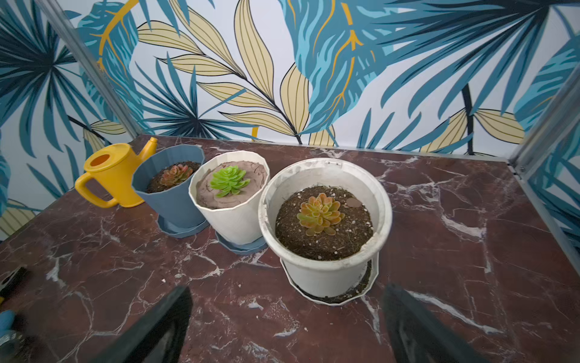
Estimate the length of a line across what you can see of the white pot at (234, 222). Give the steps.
Actual size ~ 15.0 cm
Edge pixels: (221, 236), (233, 151)
Apparent size = sqrt((233 - 221)**2 + (236 - 151)**2) = 86 px
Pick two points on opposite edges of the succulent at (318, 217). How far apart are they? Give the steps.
Actual size ~ 5.9 cm
Edge pixels: (309, 235), (329, 197)
Apparent size = sqrt((329 - 309)**2 + (235 - 197)**2) = 43 px
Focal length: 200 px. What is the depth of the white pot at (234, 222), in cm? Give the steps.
Depth = focal length * actual size / apparent size = 200 * 15.0 / 86 = 34.9 cm
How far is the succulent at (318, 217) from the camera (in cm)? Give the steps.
Depth = focal length * actual size / apparent size = 200 * 5.9 / 43 = 27.4 cm
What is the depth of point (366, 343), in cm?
27.5
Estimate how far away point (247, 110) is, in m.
0.615
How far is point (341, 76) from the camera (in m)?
0.485
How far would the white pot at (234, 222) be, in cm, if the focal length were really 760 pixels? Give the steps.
Depth = focal length * actual size / apparent size = 760 * 15.0 / 86 = 132.6 cm
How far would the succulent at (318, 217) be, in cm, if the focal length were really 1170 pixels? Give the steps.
Depth = focal length * actual size / apparent size = 1170 * 5.9 / 43 = 160.5 cm
